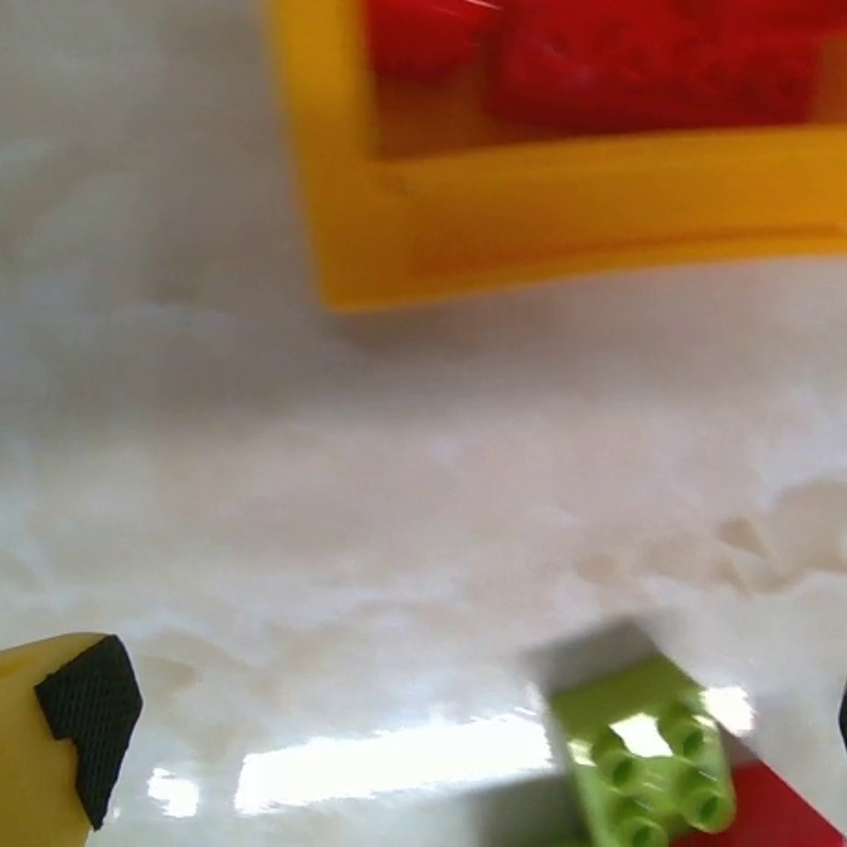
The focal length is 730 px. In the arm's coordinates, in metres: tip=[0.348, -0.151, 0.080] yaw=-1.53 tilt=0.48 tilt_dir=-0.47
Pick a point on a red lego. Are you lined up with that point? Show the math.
Red lego: at (429, 11)
Spot straight below the gripper: (409, 556)
Error right in the picture ≈ -0.003 m
Error up in the picture ≈ 0.101 m
Picture right, in the arm's axes = (cos(yaw), sin(yaw)) = (cos(-1.53), sin(-1.53)) = (0.041, -0.999)
Picture up, in the arm's axes = (-sin(yaw), cos(yaw)) = (0.999, 0.041)
Move = error right × picture right + error up × picture up = -0.003 × (0.041, -0.999) + 0.101 × (0.999, 0.041) = (0.101, 0.007) m
New position = tip + move = (0.348, -0.151) + (0.101, 0.007) = (0.449, -0.144) m
Distance to move = √(0.101² + 0.007²) = 0.101 m
Lined up (within 0.02 m)? 0.101 ≥ 0.02, so no
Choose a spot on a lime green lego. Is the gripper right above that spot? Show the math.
Lime green lego: at (645, 750)
Spot straight below the gripper: (409, 556)
Error right in the picture ≈ 0.047 m
Error up in the picture ≈ -0.039 m
Picture right, in the arm's axes = (cos(yaw), sin(yaw)) = (cos(-1.53), sin(-1.53)) = (0.041, -0.999)
Picture up, in the arm's axes = (-sin(yaw), cos(yaw)) = (0.999, 0.041)
Move = error right × picture right + error up × picture up = 0.047 × (0.041, -0.999) + (-0.039) × (0.999, 0.041) = (-0.037, -0.049) m
New position = tip + move = (0.348, -0.151) + (-0.037, -0.049) = (0.311, -0.200) m
Distance to move = √((-0.037)² + (-0.049)²) = 0.061 m
Lined up (within 0.02 m)? 0.061 ≥ 0.02, so no
